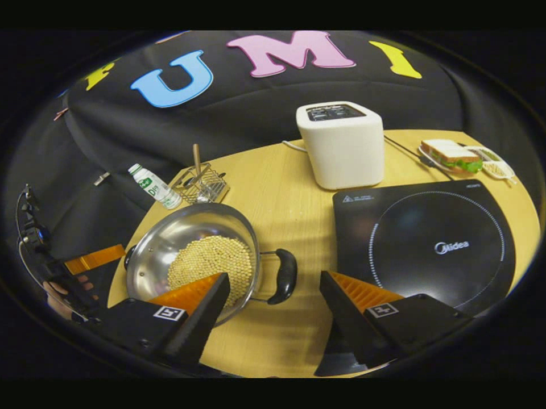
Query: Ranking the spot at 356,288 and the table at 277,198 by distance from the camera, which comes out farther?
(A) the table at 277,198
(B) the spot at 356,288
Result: (A) the table at 277,198
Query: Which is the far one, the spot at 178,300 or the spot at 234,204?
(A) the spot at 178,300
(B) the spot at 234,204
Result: (B) the spot at 234,204
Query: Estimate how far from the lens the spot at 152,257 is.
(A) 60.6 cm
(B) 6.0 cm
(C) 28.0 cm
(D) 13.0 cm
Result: (C) 28.0 cm
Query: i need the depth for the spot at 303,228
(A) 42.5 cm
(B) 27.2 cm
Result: (B) 27.2 cm
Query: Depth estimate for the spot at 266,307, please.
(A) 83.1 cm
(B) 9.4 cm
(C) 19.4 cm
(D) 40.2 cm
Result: (C) 19.4 cm
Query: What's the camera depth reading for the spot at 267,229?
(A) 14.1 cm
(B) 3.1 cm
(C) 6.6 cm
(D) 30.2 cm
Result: (D) 30.2 cm
